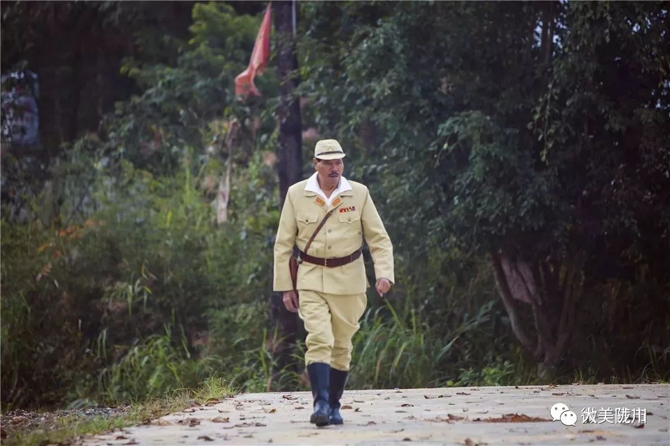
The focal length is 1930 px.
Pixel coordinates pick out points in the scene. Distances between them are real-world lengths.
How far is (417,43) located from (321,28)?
149 inches

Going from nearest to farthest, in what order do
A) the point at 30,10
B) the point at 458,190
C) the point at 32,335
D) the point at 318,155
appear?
the point at 318,155
the point at 458,190
the point at 32,335
the point at 30,10

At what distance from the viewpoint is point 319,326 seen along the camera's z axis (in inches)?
543

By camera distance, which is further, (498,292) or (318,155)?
(498,292)

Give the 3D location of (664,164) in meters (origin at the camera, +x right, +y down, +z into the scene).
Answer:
(3.98, -0.71, 23.37)

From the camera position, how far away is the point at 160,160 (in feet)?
129

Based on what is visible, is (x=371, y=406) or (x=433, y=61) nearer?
(x=371, y=406)

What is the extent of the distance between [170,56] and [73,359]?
1436cm

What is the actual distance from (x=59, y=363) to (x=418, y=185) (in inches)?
278

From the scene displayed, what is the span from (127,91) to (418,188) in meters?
20.2

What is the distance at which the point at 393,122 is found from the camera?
26357 millimetres

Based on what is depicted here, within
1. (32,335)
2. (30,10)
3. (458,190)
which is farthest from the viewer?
(30,10)

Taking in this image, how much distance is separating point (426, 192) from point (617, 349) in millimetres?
3347

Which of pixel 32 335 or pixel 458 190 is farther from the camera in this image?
pixel 32 335

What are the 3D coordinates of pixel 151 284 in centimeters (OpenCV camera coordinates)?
(-300, 100, 3159)

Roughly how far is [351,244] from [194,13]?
86.1 feet

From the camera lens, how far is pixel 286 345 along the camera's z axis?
96.1 ft

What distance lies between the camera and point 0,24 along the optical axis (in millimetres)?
41784

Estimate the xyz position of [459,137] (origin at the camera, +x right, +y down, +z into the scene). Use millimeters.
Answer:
(1585, -1082, 24578)

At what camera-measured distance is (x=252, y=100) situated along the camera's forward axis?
1541 inches

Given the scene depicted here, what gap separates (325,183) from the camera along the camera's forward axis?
14.4 metres

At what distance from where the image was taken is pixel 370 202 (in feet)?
48.0

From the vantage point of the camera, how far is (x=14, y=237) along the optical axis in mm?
34924
